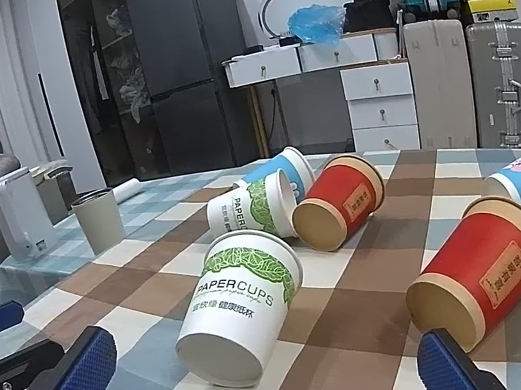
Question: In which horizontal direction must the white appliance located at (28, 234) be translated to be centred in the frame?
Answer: Right

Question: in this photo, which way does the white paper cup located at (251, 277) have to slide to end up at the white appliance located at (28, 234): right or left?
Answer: Left

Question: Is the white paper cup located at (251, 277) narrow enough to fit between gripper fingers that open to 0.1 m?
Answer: Yes

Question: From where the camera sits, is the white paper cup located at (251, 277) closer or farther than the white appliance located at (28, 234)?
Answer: Closer

